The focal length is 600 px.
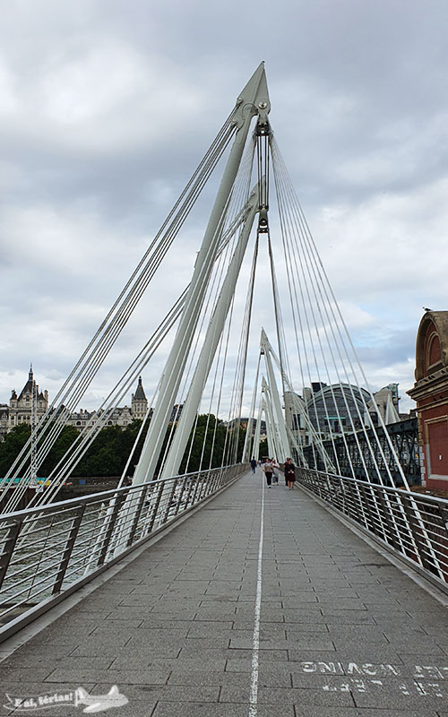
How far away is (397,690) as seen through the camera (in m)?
3.56

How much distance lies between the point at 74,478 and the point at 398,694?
231ft

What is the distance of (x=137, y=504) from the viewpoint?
887 centimetres

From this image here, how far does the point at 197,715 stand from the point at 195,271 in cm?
1124

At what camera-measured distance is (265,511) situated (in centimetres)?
1543

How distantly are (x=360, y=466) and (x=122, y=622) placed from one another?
124 feet

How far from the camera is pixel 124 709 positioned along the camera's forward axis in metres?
3.27

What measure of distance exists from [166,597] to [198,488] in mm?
12087

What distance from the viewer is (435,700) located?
340 centimetres

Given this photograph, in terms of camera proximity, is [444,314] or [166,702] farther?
[444,314]

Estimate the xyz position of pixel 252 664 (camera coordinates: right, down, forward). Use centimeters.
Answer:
(19, 202, 397)

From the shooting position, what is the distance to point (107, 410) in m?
11.4

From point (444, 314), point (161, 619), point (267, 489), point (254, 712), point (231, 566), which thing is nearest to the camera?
point (254, 712)

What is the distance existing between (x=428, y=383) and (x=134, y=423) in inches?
2443

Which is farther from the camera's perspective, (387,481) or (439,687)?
(387,481)

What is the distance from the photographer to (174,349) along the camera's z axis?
503 inches

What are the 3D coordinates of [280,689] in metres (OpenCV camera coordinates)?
(0.33, 1.97, 3.58)

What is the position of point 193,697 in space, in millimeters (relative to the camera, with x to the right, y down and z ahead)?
(-177, 1947, 3445)

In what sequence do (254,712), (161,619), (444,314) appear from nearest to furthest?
(254,712) → (161,619) → (444,314)

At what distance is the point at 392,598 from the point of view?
5.83 m

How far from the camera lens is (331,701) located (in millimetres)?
3412

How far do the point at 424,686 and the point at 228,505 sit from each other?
1407 cm

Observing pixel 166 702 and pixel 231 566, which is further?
pixel 231 566
